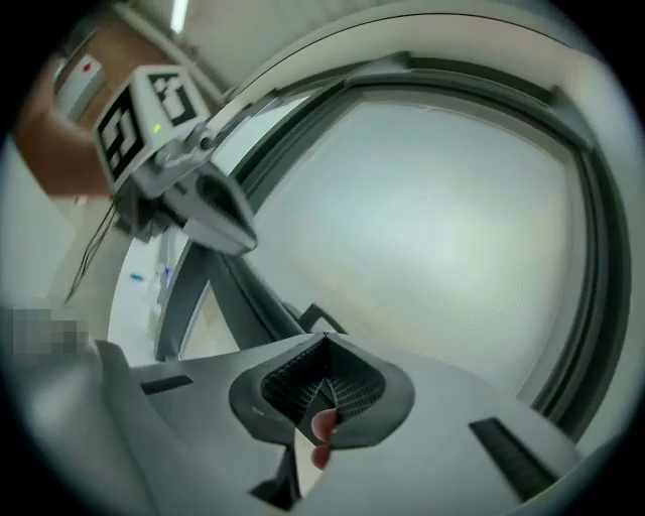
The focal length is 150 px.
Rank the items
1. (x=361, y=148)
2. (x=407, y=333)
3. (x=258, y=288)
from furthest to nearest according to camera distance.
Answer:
1. (x=361, y=148)
2. (x=258, y=288)
3. (x=407, y=333)

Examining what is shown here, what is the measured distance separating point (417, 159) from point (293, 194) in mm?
332

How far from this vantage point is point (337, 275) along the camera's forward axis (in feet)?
0.936

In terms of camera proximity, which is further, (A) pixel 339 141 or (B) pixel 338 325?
(A) pixel 339 141

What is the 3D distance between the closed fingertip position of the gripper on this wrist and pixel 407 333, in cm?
17.9

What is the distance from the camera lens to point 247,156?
1.340ft

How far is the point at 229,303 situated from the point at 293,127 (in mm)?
557

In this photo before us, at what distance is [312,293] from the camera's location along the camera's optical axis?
0.968 feet

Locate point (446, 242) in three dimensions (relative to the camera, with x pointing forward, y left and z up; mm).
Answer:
(216, -205, 28)

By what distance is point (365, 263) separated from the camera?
26.9 cm

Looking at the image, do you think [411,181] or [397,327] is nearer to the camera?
[397,327]

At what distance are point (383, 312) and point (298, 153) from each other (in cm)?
52.3

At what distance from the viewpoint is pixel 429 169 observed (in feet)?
0.858

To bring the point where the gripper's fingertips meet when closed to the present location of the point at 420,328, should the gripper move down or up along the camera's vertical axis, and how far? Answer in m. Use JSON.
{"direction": "down", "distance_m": 0.053}

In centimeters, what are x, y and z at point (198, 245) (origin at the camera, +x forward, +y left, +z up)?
(41.3, 41.7, 4.5)

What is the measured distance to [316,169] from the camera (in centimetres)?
40.6

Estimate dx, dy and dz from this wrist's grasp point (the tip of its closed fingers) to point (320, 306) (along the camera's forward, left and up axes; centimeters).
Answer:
(17.3, 0.1, -3.7)

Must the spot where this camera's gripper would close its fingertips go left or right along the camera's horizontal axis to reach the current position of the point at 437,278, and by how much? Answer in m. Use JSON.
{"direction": "right", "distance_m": 0.186}

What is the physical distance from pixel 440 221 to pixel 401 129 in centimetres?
31.3

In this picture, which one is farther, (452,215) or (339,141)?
(339,141)

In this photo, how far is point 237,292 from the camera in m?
0.283

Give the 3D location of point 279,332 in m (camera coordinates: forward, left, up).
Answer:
(0.229, 0.075, -0.119)

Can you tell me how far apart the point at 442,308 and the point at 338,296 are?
17.6cm

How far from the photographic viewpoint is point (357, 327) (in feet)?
0.792

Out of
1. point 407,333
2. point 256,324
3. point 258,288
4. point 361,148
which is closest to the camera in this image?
point 407,333

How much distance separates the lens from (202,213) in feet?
0.348

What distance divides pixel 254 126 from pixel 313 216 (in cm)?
129.1
